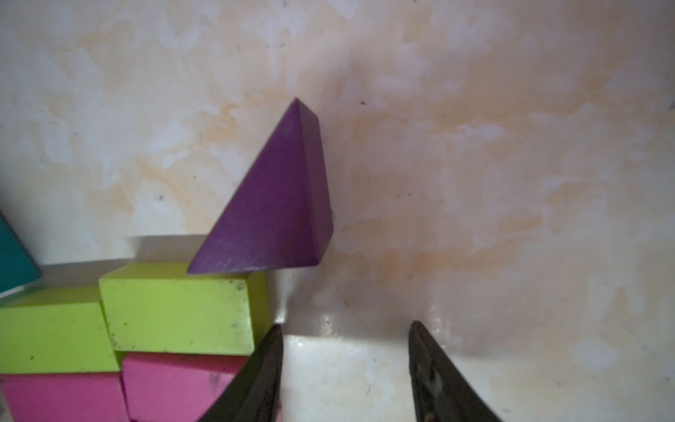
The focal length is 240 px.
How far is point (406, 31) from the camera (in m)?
0.08
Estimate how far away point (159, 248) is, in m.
0.10
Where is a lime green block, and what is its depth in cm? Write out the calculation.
Location: (172, 311)
Edge pixels: (103, 305), (268, 310)
Span in the image = √((268 − 103)² + (310 − 305)²) = 165 px
Actual span ≈ 6.4 cm
Depth = focal length × actual span ÷ span in the image = 240 × 6.4 ÷ 165 = 9.3 cm
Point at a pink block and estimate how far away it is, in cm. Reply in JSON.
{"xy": [174, 385], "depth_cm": 9.5}
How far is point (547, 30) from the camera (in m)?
0.08
